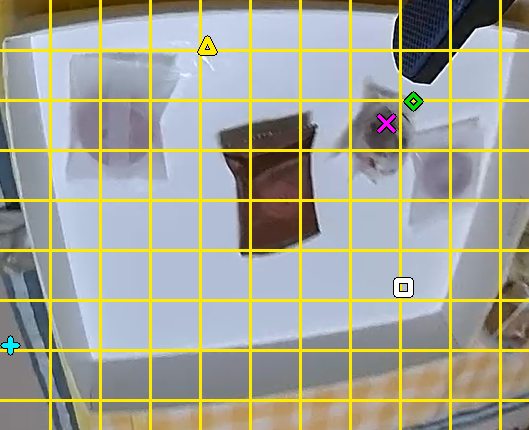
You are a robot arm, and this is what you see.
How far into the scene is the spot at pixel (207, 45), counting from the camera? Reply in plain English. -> I'd estimate 25.1 cm.
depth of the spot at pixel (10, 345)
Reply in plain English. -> About 35.2 cm from the camera.
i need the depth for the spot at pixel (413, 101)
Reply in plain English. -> I'd estimate 29.8 cm.
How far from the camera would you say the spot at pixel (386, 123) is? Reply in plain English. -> Approximately 28.0 cm.
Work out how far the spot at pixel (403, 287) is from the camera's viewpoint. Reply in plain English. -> Looks like 39.0 cm.
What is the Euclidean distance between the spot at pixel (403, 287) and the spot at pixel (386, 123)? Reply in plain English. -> It comes to 16.1 cm.
